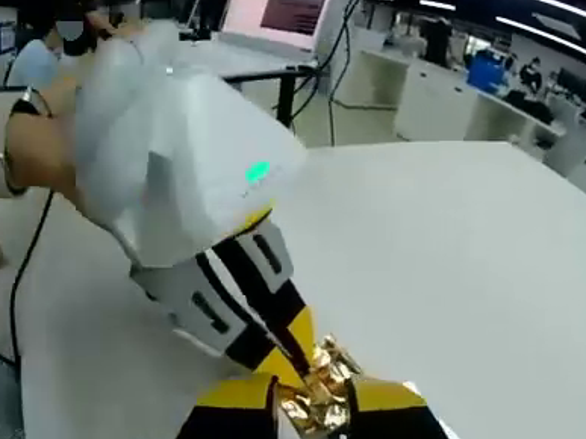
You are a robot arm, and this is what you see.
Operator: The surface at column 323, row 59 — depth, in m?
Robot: Somewhere near 0.501 metres.
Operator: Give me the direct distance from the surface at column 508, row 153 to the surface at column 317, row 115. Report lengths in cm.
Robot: Around 246.5 centimetres.
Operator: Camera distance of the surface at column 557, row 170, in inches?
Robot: Close to 54.0 inches.
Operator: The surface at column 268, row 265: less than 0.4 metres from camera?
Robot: Yes.
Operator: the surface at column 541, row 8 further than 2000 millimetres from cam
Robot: Yes.
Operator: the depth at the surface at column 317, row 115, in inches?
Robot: Roughly 119.7 inches.
